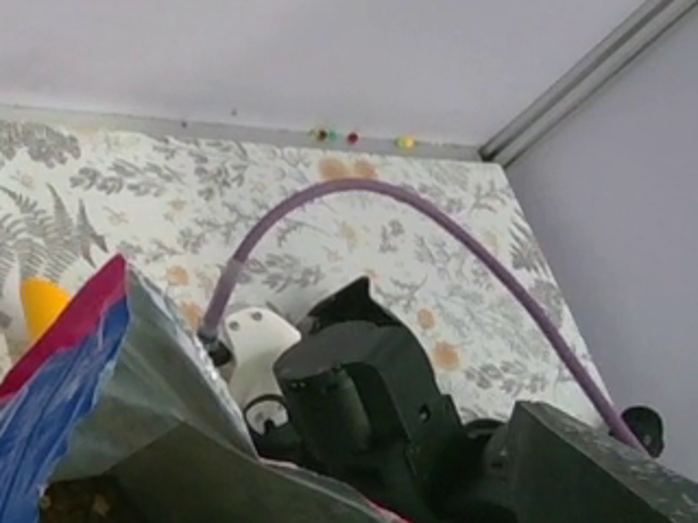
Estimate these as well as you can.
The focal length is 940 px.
please estimate depth for the point at <417, 22>
Answer: 85.3 cm
is the point at <245, 66> behind the point at <347, 334> depth-wise
Write 1 for yes and 0 for no.
Answer: 1
How much distance separates the camera from the point at <533, 410>?
Answer: 14.1 cm
Compute the norm of the vector from the point at <533, 410> to the point at <600, 293>.
Answer: 90.5 cm
Check whether the distance from the camera to the point at <675, 314> exceeds 220 cm. Write 1 for yes and 0 for no.
Answer: 0
Along the viewing direction, how far away is the point at <622, 75>?
Answer: 100.0 cm
Range to the point at <600, 293>?
Answer: 101.6 cm
